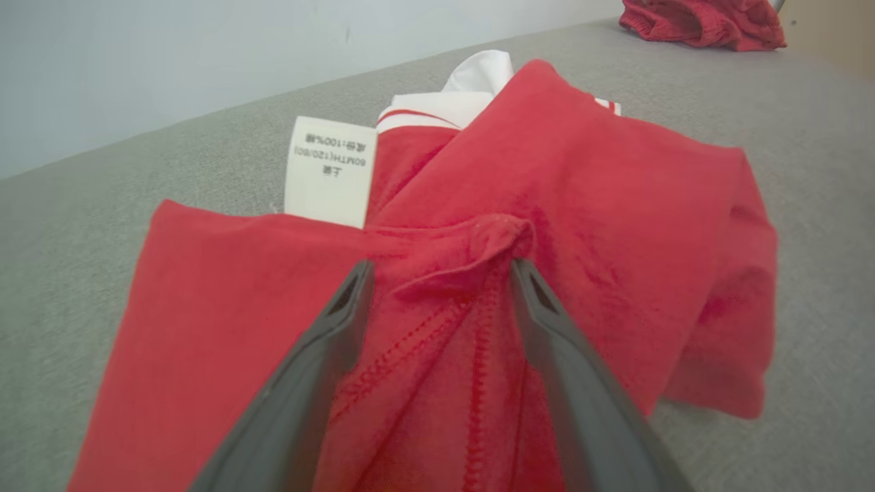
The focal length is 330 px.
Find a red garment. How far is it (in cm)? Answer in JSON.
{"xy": [736, 24], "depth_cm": 33.4}
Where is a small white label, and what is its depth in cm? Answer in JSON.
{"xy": [332, 147], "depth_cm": 13.0}
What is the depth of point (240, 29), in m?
0.388
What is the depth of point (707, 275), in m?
0.102
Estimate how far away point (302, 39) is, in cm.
42.6
